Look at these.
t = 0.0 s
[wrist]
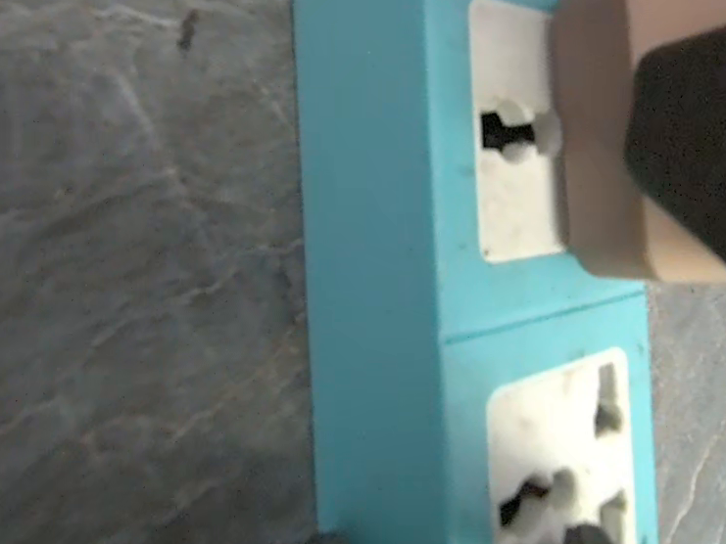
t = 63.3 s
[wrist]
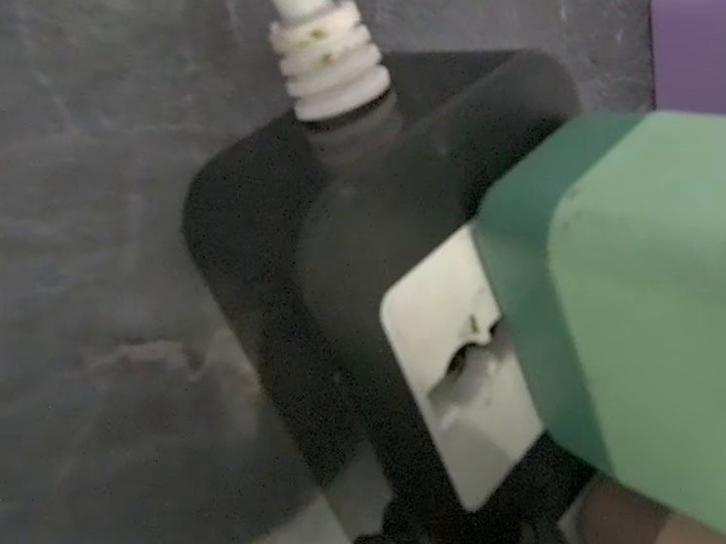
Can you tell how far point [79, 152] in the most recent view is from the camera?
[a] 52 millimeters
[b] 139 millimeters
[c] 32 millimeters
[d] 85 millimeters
d
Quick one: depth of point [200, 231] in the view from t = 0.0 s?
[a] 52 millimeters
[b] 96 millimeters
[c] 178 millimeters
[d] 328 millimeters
b
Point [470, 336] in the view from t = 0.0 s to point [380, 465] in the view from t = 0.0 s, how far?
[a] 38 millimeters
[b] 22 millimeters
b
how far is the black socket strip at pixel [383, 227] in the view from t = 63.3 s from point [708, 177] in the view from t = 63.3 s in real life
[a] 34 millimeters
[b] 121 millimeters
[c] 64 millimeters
a
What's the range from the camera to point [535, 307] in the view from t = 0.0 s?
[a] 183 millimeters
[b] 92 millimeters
b
